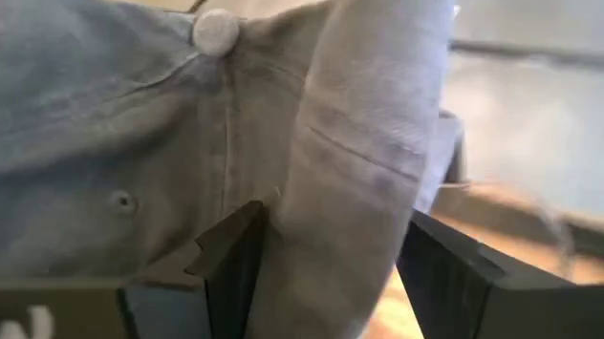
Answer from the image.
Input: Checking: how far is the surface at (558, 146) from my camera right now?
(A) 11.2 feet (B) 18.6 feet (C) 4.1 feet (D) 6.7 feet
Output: (C)
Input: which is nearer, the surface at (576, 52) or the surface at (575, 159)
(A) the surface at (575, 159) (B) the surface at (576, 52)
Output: (A)
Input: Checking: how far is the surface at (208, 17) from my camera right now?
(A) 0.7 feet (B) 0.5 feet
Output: (B)
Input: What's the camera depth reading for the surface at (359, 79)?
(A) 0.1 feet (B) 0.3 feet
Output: (B)
